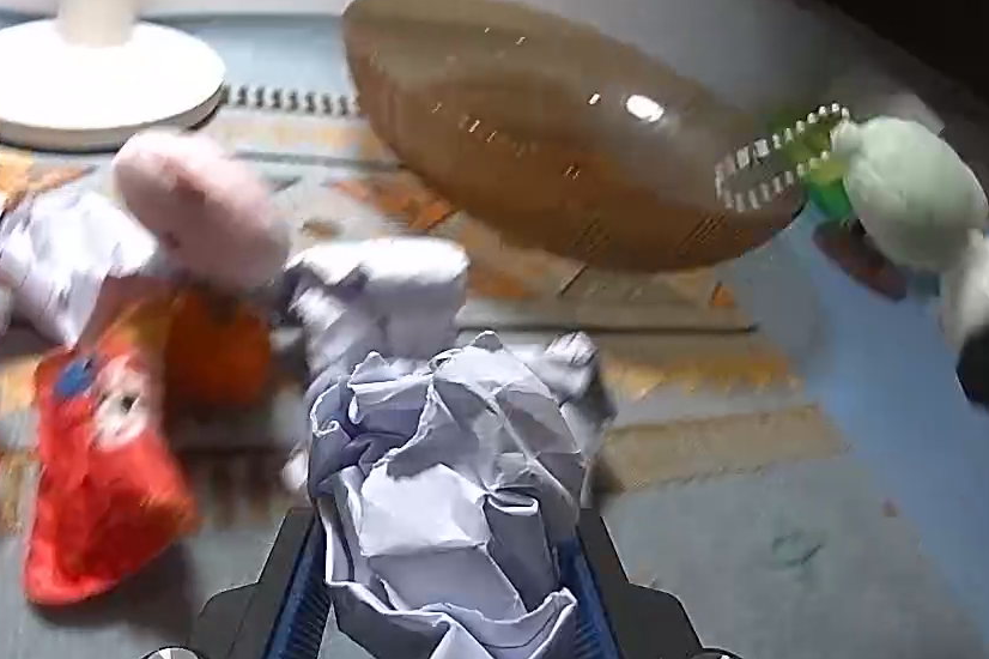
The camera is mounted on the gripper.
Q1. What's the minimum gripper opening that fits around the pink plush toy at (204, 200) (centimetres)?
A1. 3.1

